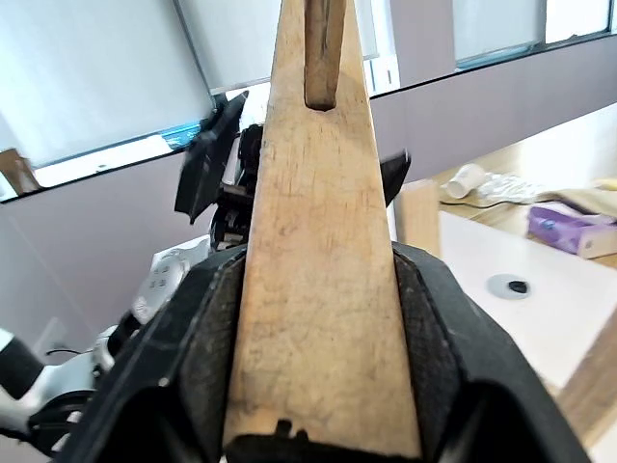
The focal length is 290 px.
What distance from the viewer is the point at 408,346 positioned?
7.1cm

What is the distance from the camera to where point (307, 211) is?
90mm

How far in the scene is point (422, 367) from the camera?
0.062 meters

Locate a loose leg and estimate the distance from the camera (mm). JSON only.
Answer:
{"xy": [314, 164], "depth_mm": 99}

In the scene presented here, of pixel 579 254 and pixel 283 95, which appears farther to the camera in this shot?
pixel 579 254

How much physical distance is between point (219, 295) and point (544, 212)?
64.1cm

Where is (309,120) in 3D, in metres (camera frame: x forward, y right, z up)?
(0.108, -0.001, 0.046)

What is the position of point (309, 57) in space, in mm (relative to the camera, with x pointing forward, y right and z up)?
(104, -1, 67)

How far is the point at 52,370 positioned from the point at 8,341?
53 mm

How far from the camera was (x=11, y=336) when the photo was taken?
0.311 meters

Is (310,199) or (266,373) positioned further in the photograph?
(310,199)

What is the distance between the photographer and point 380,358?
0.226 ft

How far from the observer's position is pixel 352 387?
2.60 inches

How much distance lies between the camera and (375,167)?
0.099 m

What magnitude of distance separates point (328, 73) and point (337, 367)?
0.099 meters

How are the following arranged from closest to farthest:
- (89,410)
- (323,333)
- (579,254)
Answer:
(89,410) < (323,333) < (579,254)

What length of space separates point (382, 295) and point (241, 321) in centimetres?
3.7

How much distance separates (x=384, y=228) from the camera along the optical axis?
87 millimetres
